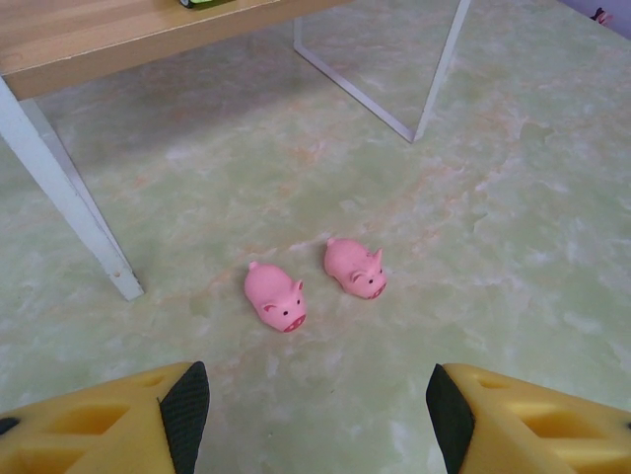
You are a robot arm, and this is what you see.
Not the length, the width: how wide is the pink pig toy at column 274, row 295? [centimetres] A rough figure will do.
Approx. 4 cm.

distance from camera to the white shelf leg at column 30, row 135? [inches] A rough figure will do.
Approx. 6 in.

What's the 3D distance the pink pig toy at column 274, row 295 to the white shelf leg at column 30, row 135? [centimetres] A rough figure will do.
Approx. 15 cm.

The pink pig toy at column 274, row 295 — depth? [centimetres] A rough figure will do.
Approx. 24 cm.

